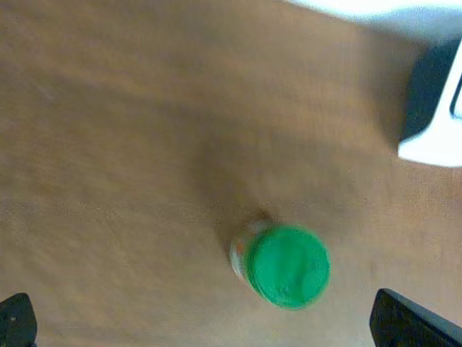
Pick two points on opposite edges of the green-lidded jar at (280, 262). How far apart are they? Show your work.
True size ≈ 6.3 cm
Edge pixels: (256, 290), (308, 231)
Size in pixels = √((308 − 256)² + (290 − 231)²) = 79 px
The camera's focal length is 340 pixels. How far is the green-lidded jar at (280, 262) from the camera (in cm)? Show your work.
Depth = focal length × true size ÷ size in pixels = 340 × 6.3 ÷ 79 = 27.1 cm
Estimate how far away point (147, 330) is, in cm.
33.4
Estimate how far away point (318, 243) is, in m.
0.28
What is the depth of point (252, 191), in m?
0.36
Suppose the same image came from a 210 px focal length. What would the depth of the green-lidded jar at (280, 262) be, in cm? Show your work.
Depth = focal length × true size ÷ size in pixels = 210 × 6.3 ÷ 79 = 16.7 cm
